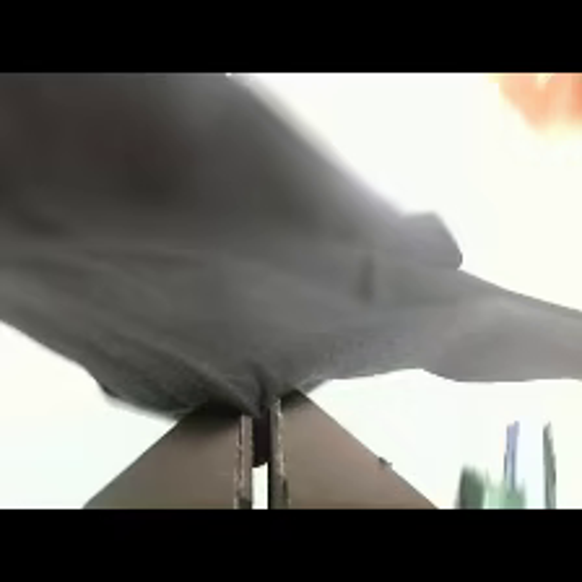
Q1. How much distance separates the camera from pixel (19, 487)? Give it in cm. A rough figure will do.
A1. Roughly 37 cm.

